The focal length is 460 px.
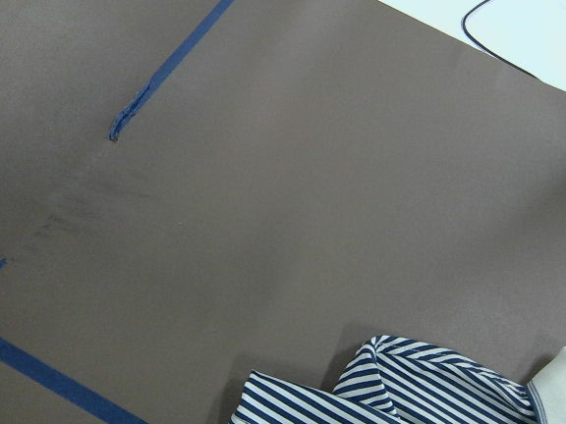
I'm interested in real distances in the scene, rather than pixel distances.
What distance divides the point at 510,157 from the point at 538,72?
28.6 cm

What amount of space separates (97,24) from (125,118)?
0.094 metres

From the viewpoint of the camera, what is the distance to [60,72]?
1.112 feet

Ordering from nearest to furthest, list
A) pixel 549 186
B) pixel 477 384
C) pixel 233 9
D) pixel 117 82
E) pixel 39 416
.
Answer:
pixel 39 416 → pixel 477 384 → pixel 117 82 → pixel 549 186 → pixel 233 9

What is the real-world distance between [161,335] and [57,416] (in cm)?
6.7

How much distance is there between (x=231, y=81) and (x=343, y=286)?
181 millimetres

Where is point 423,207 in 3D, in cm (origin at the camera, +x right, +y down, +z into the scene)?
(10.4, -0.3, 33.9)

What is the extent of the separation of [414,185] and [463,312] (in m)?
0.099

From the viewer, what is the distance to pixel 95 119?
0.327 metres

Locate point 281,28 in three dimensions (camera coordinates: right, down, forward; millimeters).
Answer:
(-1, -156, 394)

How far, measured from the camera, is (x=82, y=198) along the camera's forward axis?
0.299 m

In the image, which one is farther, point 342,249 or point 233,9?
point 233,9

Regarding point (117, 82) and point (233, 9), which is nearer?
point (117, 82)

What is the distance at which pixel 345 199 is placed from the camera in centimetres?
33.1

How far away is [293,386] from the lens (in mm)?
256

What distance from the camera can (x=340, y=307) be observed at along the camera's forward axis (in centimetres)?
29.5

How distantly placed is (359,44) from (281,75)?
0.267ft

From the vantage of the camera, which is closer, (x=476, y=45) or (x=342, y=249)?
(x=342, y=249)

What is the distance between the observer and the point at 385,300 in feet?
0.991

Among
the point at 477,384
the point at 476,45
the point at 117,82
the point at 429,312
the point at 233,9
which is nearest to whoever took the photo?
the point at 477,384

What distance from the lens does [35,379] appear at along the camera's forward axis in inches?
9.83

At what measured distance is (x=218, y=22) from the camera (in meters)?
0.386

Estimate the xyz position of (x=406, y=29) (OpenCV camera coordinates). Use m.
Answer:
(0.112, -0.165, 0.419)
